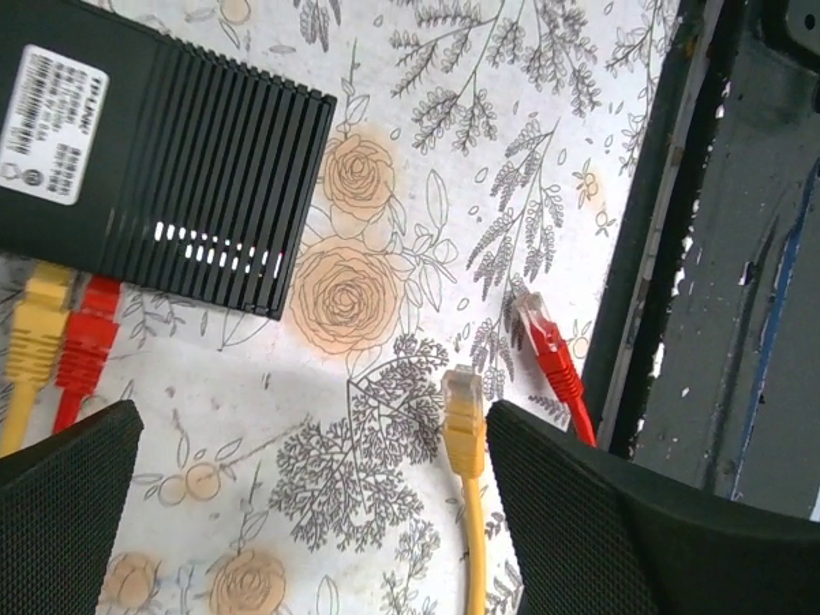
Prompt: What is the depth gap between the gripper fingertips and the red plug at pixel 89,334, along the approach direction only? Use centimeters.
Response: Roughly 2.0cm.

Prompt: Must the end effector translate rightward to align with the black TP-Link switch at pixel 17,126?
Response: No.

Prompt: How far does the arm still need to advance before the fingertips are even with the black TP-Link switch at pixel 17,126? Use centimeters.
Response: Roughly 5.0cm.

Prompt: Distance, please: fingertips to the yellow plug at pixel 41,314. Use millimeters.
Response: Approximately 77mm.

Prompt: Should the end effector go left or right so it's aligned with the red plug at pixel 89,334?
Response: Left, that's it.

